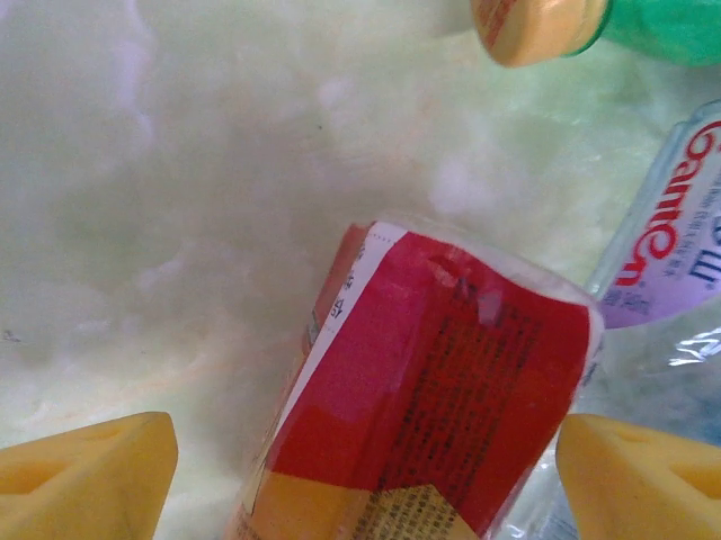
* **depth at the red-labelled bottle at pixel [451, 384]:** 7 cm
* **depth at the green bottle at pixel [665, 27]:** 11 cm
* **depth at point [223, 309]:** 13 cm
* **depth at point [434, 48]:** 13 cm
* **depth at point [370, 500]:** 8 cm
